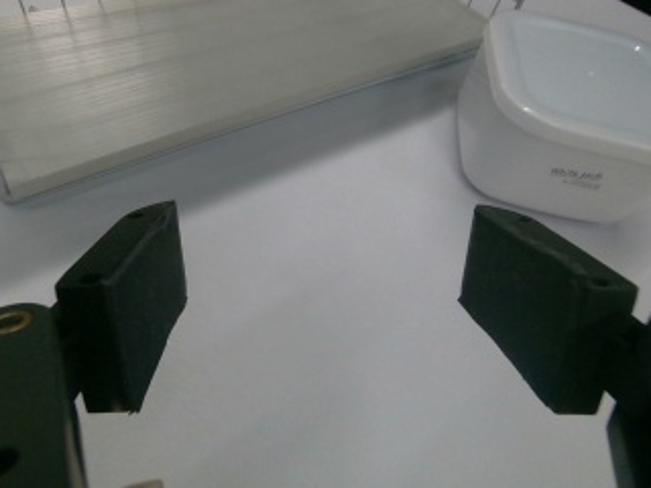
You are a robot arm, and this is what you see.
- Quick sanity check: the container @ (580, 116) more than 34 centimetres out from the camera?
- No
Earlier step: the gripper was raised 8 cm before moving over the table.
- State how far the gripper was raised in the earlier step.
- The gripper was raised 8 cm.
- Depth to point (102, 202), please.
- The camera is 22.0 centimetres from point (102, 202).
- Is point (529, 125) in front of point (560, 352), as seen from the camera?
- No
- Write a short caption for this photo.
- A robot gripper's open jaws hover over a white surface near a lidded white container.
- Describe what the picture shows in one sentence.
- Two dark gripper fingers are spread apart above a pale surface, with a flat greyish panel-like object at the upper left and a white container with rounded corners at the upper right.
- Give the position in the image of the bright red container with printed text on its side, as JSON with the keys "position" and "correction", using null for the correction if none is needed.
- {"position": "upper right", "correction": "The container with printed text is white, not bright red."}
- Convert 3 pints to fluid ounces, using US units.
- 48 US fluid ounces
